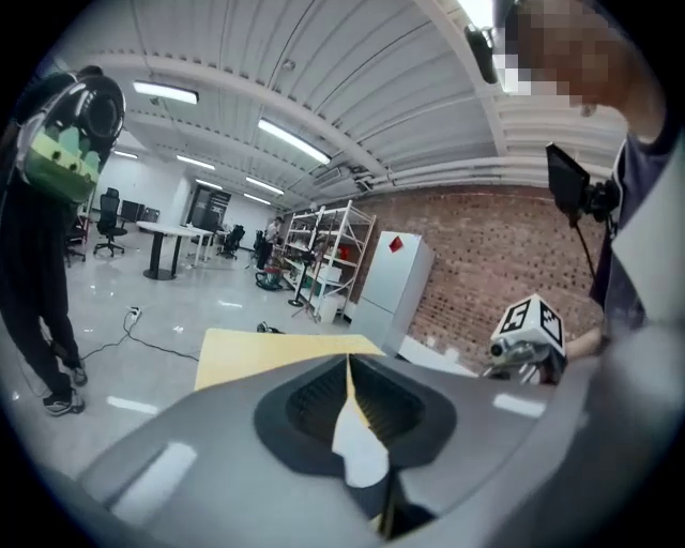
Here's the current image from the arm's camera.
Work out which of the spot at pixel [366, 221] and the spot at pixel [384, 243] is closer to the camera. spot at pixel [384, 243]
camera to the spot at pixel [408, 309] distance pls
In meters, please. Just the number. 1.76
What is the true 3D distance from the spot at pixel [384, 243] to the spot at pixel [340, 331] in meters? Just the number. 1.44
does the spot at pixel [442, 143] sit further than 1.1 m away from the lens yes
